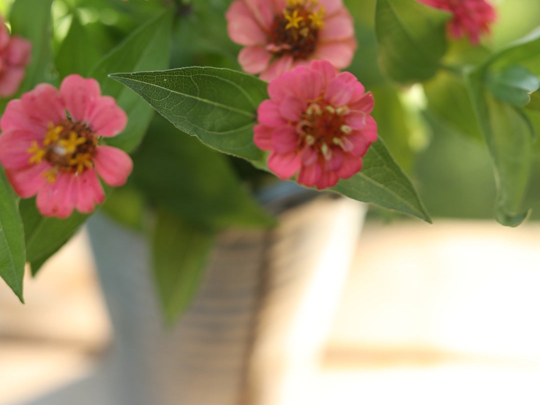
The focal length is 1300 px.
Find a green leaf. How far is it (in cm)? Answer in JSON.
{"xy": [206, 104], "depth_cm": 41.2}
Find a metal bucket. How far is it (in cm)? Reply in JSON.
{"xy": [221, 332], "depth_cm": 60.7}
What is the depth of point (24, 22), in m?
0.48
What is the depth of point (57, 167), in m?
0.42
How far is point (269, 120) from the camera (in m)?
0.40
